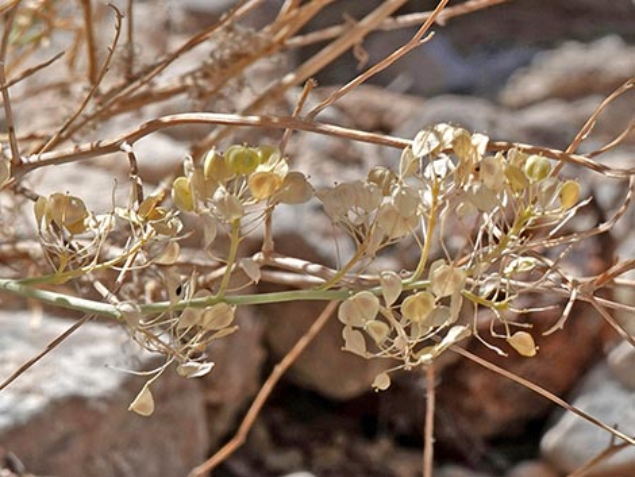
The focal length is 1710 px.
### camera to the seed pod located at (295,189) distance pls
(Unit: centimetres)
Roughly 34.3 centimetres from the viewpoint.

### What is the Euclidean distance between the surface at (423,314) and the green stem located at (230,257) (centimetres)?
Straight line: 4.1 centimetres.

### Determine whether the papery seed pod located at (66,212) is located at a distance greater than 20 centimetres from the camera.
Yes.

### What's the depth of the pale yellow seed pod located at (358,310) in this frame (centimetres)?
Around 33.6 centimetres.

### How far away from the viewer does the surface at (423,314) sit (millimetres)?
I'd estimate 336 millimetres.

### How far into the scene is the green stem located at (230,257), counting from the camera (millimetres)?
Close to 345 millimetres.

